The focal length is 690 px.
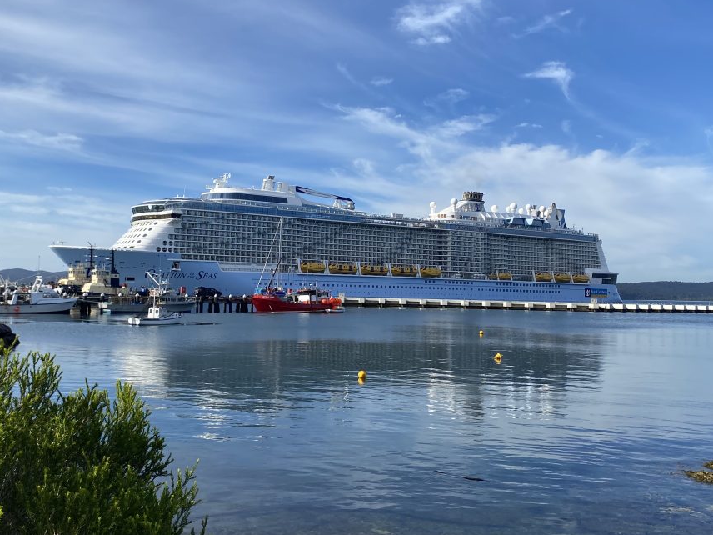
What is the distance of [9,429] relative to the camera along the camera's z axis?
5310mm

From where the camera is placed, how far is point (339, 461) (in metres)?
14.9

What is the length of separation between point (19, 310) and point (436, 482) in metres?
68.7

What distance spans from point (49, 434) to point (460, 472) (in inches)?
401

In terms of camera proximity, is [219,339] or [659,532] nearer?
[659,532]

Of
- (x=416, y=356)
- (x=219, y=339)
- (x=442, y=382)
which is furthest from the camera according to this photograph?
(x=219, y=339)

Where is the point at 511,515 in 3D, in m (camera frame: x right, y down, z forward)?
(2.50, 4.02, 11.64)

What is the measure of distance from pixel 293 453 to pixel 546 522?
234 inches

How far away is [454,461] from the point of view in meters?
15.3

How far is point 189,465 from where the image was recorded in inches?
548

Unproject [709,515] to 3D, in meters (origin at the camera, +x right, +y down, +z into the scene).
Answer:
(5.82, 4.10, 12.10)

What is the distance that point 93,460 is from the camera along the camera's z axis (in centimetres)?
590

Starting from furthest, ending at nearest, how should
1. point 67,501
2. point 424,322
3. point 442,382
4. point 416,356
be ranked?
point 424,322, point 416,356, point 442,382, point 67,501

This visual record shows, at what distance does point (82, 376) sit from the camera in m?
26.8

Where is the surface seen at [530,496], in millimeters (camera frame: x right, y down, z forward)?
(3065, 4063, 12748)

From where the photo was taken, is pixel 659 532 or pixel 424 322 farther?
pixel 424 322

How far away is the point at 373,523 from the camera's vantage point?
1104 cm

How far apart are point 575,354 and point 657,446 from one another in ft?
85.4

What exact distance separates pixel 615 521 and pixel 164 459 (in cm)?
832

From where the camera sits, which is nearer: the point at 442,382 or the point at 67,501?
the point at 67,501

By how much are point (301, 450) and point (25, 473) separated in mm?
10786

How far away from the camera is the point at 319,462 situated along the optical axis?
14.8 metres

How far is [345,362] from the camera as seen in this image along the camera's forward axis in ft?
114
